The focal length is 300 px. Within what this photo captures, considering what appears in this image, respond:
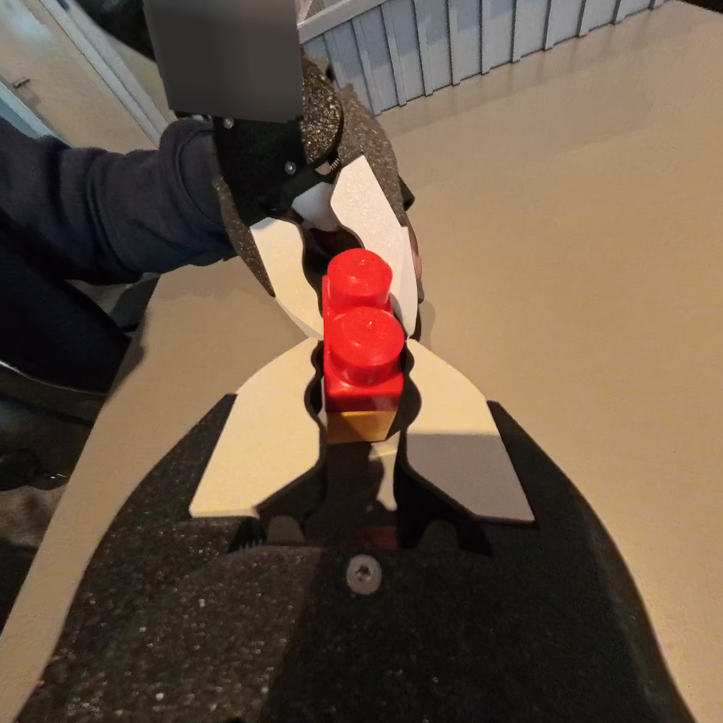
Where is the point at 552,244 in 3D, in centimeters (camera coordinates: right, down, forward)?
(12.5, -7.7, 19.9)

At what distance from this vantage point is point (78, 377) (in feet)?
0.934

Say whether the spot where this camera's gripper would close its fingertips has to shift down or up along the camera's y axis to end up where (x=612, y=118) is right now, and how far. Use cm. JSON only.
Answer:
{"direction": "up", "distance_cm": 18.6}

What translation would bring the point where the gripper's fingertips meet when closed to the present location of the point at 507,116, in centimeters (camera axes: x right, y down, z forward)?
(13.9, -22.5, 14.5)

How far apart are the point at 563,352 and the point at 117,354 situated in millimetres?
399

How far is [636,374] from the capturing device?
0.477 feet

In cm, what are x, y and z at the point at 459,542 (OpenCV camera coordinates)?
(2.1, 4.0, 6.6)

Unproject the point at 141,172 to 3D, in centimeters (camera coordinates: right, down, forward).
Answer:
(-20.3, -17.4, 27.9)

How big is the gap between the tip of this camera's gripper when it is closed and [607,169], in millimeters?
229

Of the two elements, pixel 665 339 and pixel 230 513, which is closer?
pixel 230 513

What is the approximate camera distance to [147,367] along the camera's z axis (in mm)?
269

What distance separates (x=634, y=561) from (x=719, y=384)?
0.087 metres

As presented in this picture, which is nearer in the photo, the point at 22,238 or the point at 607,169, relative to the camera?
the point at 607,169

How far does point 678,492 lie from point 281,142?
0.773ft

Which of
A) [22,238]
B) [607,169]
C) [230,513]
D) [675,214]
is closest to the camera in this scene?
[230,513]

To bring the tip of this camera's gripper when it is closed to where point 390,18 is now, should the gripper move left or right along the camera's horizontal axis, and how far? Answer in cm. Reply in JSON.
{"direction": "right", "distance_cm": 2.9}

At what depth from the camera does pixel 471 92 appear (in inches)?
13.22

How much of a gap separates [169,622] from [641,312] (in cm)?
21.9

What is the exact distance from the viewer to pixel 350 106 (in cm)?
14.8

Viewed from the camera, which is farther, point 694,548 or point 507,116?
point 507,116

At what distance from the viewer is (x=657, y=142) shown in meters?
0.214

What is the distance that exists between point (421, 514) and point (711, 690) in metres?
0.117

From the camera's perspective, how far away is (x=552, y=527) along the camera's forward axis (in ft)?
0.203

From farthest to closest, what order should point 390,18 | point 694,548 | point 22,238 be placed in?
1. point 390,18
2. point 22,238
3. point 694,548

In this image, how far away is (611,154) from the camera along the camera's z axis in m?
0.223

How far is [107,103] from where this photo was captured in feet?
7.218

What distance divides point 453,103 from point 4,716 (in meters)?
0.575
